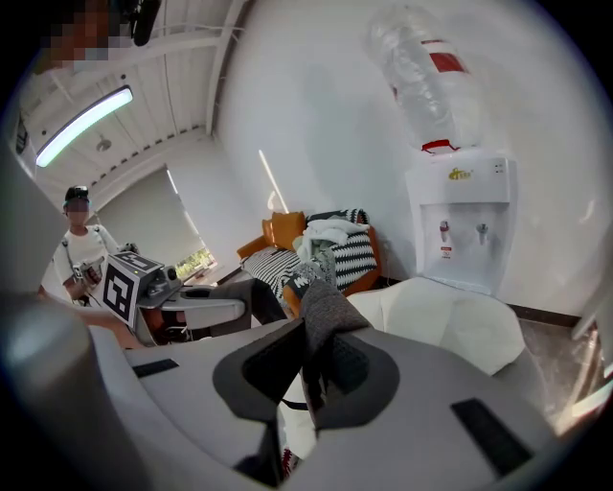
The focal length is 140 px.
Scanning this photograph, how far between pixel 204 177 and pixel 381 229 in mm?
2747

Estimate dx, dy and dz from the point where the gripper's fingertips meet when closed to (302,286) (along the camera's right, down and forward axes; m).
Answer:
(-0.021, 0.108, 0.470)

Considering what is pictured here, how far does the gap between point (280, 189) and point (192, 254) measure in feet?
6.81

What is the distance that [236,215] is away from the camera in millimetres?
2367

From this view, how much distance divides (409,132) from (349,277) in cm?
61.7

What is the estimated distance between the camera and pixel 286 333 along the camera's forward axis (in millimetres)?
83

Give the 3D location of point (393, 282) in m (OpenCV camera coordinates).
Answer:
(0.591, 0.251, 0.917)

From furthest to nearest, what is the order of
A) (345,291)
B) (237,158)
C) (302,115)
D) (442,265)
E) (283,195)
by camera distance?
(237,158), (283,195), (302,115), (345,291), (442,265)

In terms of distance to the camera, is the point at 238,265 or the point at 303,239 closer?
the point at 303,239

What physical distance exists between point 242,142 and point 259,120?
1.761 ft

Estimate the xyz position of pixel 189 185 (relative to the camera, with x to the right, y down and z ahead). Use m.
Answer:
(-2.014, -1.029, 1.905)

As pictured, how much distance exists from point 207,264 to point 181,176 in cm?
160.2

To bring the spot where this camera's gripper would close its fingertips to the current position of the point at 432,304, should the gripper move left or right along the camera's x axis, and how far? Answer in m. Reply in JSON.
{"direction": "right", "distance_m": 0.337}

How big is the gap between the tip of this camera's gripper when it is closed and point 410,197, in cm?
42.4

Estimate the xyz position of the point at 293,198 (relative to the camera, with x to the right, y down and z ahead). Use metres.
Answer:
(-0.147, -0.452, 1.319)

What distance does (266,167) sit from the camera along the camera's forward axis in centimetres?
136.6

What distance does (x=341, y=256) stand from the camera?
2.182 feet

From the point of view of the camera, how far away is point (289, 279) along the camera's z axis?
2.028ft

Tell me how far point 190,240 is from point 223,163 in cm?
147.7

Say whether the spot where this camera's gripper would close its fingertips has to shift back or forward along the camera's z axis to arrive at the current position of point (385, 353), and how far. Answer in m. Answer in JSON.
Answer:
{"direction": "back", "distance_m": 0.053}

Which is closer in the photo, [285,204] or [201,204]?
[285,204]

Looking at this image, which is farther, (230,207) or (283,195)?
(230,207)

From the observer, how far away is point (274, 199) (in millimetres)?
1590

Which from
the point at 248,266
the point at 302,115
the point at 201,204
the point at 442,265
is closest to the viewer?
the point at 442,265

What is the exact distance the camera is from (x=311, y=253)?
2.717ft

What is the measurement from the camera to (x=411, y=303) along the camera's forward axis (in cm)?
32.6

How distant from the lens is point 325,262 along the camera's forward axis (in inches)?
25.07
